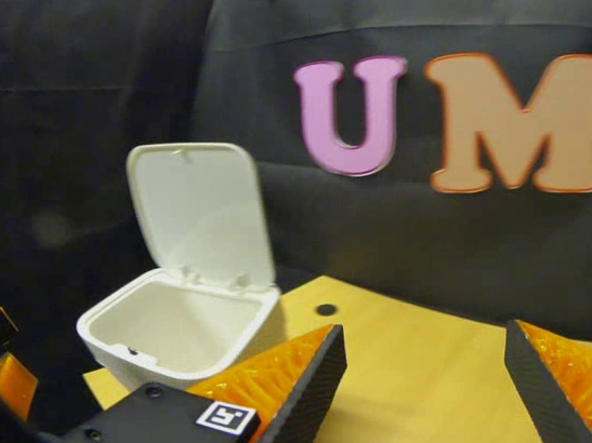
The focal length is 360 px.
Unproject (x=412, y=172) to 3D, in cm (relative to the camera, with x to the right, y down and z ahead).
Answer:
(24.4, -12.0, 71.6)

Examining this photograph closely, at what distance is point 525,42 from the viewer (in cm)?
49.7

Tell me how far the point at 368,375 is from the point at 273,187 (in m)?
0.609

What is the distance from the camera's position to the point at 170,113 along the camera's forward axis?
112.3cm

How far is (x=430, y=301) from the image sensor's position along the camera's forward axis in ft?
2.510

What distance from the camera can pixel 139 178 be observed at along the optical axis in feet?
1.325

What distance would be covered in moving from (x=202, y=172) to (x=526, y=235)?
0.595 metres

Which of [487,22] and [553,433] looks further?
[487,22]

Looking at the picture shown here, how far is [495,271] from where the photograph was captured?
0.649 metres

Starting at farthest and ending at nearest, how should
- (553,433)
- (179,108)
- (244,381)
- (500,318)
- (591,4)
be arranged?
(179,108) > (500,318) > (591,4) > (244,381) > (553,433)

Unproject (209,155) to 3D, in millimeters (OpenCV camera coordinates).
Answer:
(-90, -73, 347)

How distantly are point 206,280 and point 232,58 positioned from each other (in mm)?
846

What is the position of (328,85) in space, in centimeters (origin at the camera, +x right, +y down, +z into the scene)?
(5.8, -35.2, 76.8)

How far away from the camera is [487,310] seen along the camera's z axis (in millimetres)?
678

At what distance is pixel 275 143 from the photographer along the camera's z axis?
0.939m

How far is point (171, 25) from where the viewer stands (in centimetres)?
96.8

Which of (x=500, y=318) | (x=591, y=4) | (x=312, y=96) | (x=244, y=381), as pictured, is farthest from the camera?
(x=312, y=96)

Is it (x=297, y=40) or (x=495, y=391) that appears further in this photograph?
(x=297, y=40)

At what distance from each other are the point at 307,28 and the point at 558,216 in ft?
2.571

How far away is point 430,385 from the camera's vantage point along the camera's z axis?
0.513 m

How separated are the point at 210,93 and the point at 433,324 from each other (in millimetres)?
998

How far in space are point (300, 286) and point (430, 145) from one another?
1.769ft

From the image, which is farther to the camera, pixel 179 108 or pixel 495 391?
pixel 179 108
